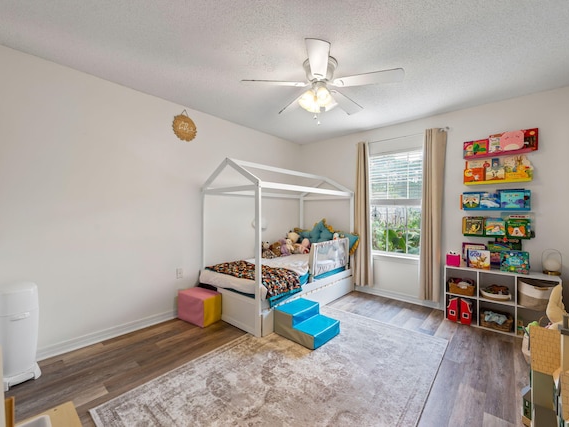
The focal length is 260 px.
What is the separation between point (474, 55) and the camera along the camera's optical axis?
6.76ft

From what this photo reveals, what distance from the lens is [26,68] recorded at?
7.03ft

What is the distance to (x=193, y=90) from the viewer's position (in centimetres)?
274

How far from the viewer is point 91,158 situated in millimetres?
2471

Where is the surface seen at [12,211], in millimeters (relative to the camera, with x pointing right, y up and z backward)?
(-2153, 16, -2087)

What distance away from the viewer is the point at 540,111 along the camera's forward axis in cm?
270

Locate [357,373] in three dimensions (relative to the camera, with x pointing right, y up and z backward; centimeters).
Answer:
(57, -124, -203)

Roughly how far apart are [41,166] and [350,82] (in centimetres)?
264

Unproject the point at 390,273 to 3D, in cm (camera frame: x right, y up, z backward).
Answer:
(155, -88, -382)

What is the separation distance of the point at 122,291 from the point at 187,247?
80 cm

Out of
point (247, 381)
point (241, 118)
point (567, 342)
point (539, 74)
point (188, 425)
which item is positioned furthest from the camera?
point (241, 118)

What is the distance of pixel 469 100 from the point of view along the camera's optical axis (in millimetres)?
2910

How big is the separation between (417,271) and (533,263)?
1.19 meters

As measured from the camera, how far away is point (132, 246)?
2741mm

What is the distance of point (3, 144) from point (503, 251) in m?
4.70

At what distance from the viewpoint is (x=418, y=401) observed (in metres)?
1.74

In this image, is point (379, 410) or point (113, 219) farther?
point (113, 219)

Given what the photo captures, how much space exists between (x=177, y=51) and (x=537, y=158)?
3.63 metres

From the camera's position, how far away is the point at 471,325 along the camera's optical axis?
2.85 m

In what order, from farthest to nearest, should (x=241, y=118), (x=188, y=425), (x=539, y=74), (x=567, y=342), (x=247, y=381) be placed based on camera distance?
(x=241, y=118)
(x=539, y=74)
(x=247, y=381)
(x=188, y=425)
(x=567, y=342)

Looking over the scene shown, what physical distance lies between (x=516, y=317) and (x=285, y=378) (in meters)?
2.39

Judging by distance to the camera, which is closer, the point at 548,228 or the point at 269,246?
the point at 548,228

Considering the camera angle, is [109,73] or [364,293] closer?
[109,73]
